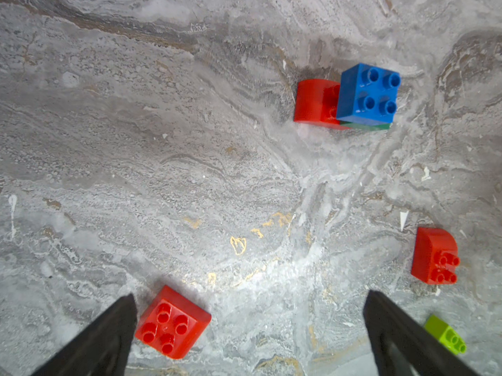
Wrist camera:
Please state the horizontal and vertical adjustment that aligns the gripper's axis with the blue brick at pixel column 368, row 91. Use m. 0.076 m to the right, 0.061 m up
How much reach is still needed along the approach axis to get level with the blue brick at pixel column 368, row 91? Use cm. ~9.5 cm
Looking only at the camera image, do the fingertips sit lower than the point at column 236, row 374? no
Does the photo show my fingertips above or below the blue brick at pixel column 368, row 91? below
